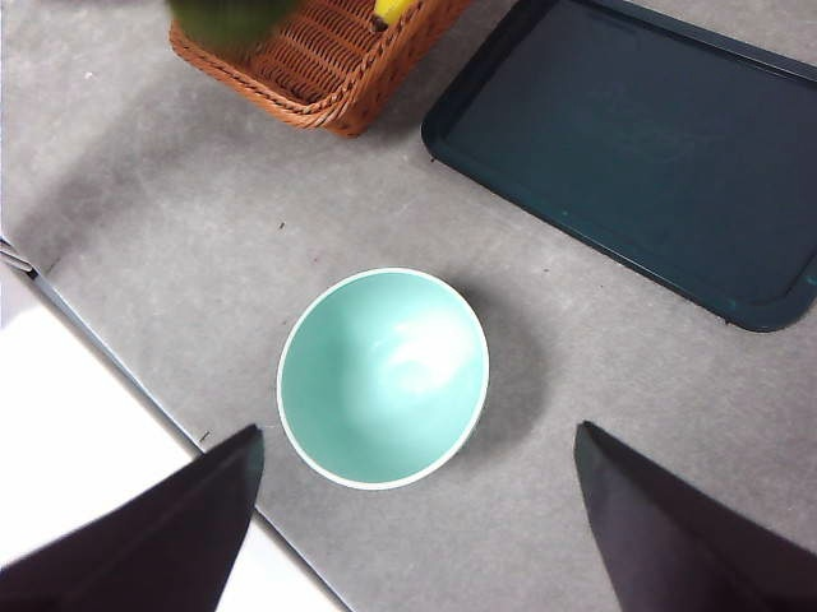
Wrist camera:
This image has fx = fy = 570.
Prompt: Find a teal bowl and give the pixel. Return JSON.
Response: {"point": [384, 375]}

Prompt: What is the lateral distance, with direction, from the gripper tips to the basket at pixel [321, 65] in centimetres? Roughly is fine. Return JSON. Positive means right.
Response: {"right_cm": -8}

Prompt: how should the end effector move to reach the tray at pixel [638, 142], relative to itself
I need it in centimetres. Roughly is fine. Return JSON. Count right and down and forward as positive.
Response: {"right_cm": 14, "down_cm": -4, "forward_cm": 28}

